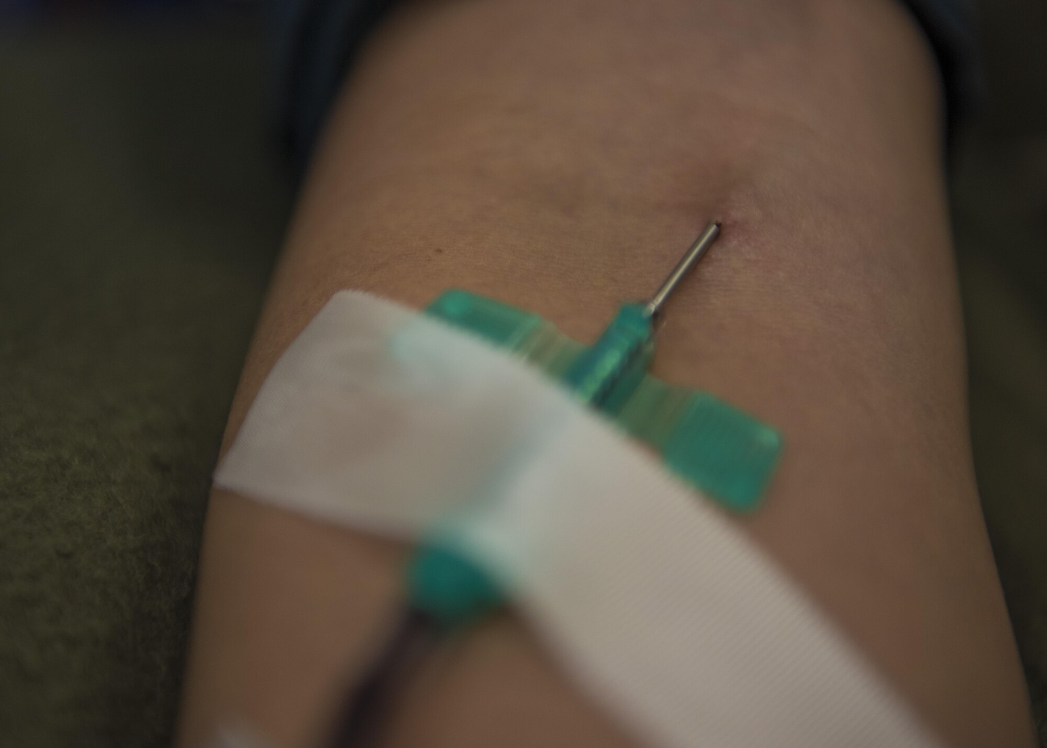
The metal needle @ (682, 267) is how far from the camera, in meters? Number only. 0.098
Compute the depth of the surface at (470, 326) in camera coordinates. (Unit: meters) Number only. 0.088
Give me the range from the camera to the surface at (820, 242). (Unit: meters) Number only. 0.105
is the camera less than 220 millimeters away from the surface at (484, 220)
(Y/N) Y
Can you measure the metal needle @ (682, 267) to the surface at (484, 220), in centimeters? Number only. 2.1
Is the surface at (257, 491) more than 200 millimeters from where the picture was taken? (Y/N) N
